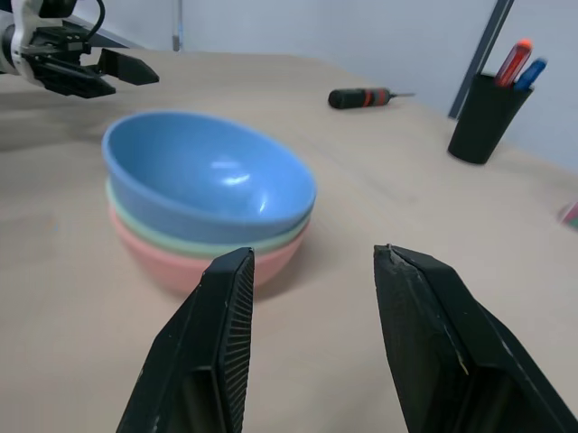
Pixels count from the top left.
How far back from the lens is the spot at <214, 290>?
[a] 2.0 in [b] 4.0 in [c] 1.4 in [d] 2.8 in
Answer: [d]
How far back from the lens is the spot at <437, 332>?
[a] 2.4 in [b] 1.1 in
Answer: [a]
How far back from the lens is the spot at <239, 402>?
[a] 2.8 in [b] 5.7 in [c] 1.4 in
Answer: [a]
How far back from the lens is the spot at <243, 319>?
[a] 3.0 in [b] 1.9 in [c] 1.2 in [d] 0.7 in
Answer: [a]
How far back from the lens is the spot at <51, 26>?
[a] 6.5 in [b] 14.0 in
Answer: [b]
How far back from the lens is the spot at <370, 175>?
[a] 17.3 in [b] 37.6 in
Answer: [a]
